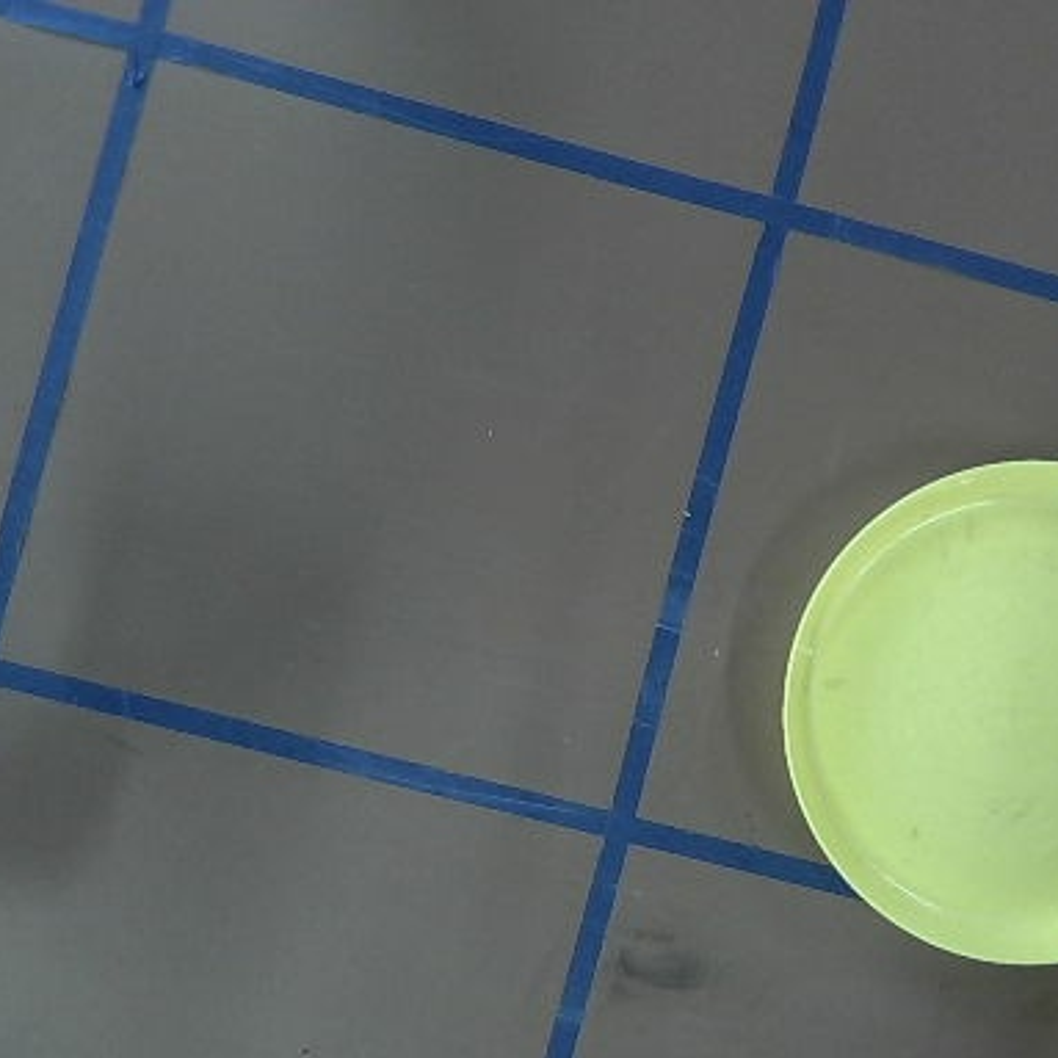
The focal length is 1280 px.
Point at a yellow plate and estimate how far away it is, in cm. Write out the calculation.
Position in the image: (1034, 708)
Opposite edges: (1030, 462), (1030, 965)
Span in pixels = 965 - 462 = 503 px
Actual span ~ 18.5 cm
Depth = focal length * actual span / span in pixels = 1280 * 18.5 / 503 = 47.1 cm
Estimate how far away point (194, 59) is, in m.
0.467
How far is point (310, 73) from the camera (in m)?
0.468
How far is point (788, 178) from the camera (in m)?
0.477
